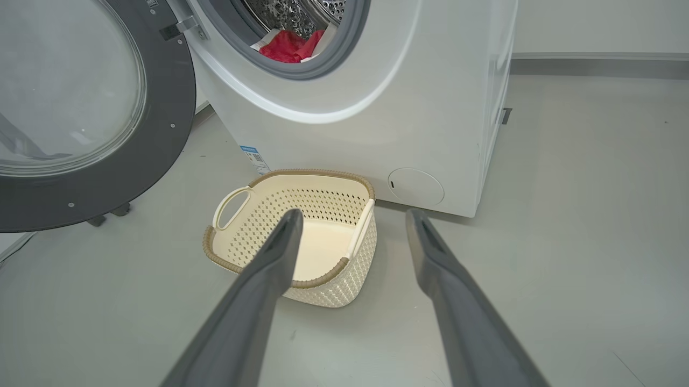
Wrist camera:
Operator: I want to know how far the small blue sticker near 252,156 is from the camera. Round it.
Robot: 68 cm
Operator: Find out if the red clothes near 288,45 is farther than 30 cm from the camera
Answer yes or no.
Robot: yes
Operator: Depth to the point at 160,121, please. Round it.
Robot: 43 cm
